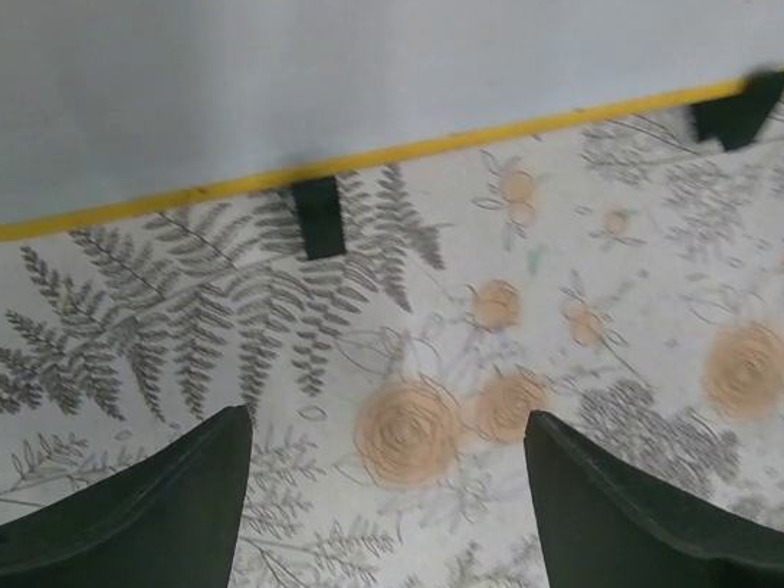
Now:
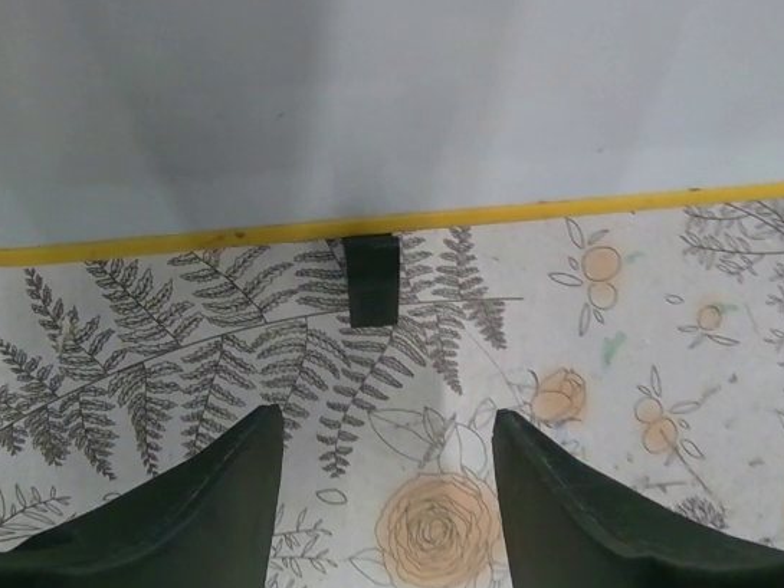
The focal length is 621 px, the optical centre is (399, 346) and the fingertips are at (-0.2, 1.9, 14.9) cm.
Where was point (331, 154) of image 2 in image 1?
[257, 121]
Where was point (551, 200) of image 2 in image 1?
[460, 132]
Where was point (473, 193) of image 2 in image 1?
[393, 134]
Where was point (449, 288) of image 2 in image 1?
[389, 222]
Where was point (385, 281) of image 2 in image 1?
[331, 222]
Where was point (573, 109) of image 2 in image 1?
[460, 53]
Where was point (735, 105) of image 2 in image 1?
[593, 35]
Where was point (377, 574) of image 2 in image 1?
[360, 475]
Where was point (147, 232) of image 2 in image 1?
[122, 197]
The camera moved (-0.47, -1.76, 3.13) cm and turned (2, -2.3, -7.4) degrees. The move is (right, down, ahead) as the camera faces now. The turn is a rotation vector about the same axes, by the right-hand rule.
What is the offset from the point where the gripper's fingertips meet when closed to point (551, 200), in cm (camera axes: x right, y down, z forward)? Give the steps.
Match in image 1: (460, 132)
Lens distortion: small
With the camera's turn undone = (460, 132) rotated by (-2, 2.3, 7.4) degrees = (510, 166)
Parallax in x = 510 − 551 = -41 px
Pixels from centre = 510 − 399 = 111 px
Depth = (focal length × move right − pixels from centre × move ahead) ÷ parallax = (621 × (-0.47) − 111 × 3.13) ÷ (-41) = (-291.87 − 347.43) ÷ (-41) = -639.3 ÷ (-41) = 15.6 cm
Right of the camera = (x − centre x) × depth ÷ focal length = (551 − 399) × 15.6 ÷ 621 = 3.8 cm
Down from the camera = (y − centre y) × depth ÷ focal length = (200 − 346) × 15.6 ÷ 621 = -3.7 cm
From the fingertips = (right, down, depth) − fingertips = (3.8, -3.7, 15.6) − (-0.2, 1.9, 14.9) = (4.0, -5.6, 0.7) cm
Between the fingers? no
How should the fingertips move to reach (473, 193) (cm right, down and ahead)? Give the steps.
Match in image 1: (393, 134)
Lens distortion: small
With the camera's turn undone = (393, 134) rotated by (-2, 2.3, 7.4) degrees = (444, 160)
Parallax in y = 160 − 193 = -33 px
Pixels from centre = 160 − 346 = -186 px
Depth = (focal length × move down − pixels from centre × move ahead) ÷ parallax = (621 × (-1.76) − (-186) × 3.13) ÷ (-33) = (-1092.96 − (-582.18)) ÷ (-33) = -510.78 ÷ (-33) = 15.5 cm
Right of the camera = (x − centre x) × depth ÷ focal length = (473 − 399) × 15.5 ÷ 621 = 1.8 cm
Down from the camera = (y − centre y) × depth ÷ focal length = (193 − 346) × 15.5 ÷ 621 = -3.8 cm
From the fingertips = (right, down, depth) − fingertips = (1.8, -3.8, 15.5) − (-0.2, 1.9, 14.9) = (2.0, -5.7, 0.6) cm
Between the fingers? no
